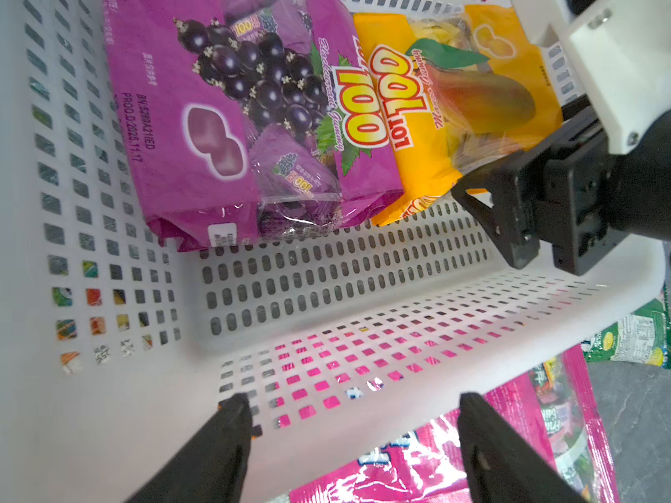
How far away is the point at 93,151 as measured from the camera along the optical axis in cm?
13.3

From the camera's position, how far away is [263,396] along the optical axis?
0.421ft

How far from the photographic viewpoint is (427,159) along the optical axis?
17.7cm

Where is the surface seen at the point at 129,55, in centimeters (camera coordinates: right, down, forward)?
(-9.8, -8.8, 14.0)

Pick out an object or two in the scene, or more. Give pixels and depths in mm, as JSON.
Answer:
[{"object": "basket", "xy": [337, 278], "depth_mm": 217}, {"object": "purple plastic bag", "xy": [215, 130], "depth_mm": 148}, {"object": "yellow-orange plastic bag", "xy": [467, 109], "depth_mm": 187}]

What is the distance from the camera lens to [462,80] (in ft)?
0.630

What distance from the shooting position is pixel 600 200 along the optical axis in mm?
130

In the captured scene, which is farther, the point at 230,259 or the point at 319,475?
the point at 230,259

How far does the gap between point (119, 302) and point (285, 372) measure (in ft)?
0.259

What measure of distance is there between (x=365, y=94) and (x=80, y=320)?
17.4cm

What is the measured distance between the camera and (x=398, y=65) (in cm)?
18.7

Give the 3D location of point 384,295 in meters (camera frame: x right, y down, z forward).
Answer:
(0.040, 0.033, 0.226)

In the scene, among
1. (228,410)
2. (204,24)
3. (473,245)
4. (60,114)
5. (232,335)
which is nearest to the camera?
(228,410)

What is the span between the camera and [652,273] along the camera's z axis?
16.9 centimetres

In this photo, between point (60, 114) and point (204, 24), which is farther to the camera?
point (204, 24)

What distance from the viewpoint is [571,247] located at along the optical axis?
0.449ft

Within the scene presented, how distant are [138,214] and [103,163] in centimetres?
2.7

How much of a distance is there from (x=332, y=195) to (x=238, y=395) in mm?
106
